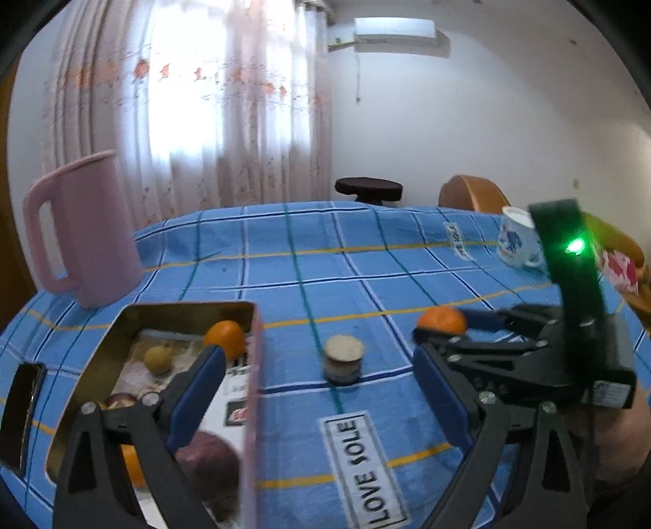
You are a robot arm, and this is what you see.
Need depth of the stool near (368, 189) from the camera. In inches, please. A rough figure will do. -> 75 inches
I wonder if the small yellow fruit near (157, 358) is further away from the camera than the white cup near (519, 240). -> no
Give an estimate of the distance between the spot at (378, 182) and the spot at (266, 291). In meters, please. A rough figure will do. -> 2.08 meters
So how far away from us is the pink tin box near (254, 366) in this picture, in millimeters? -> 155 millimeters
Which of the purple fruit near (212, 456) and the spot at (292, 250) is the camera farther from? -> the spot at (292, 250)
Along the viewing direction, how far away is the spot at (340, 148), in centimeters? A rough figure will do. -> 230 centimeters
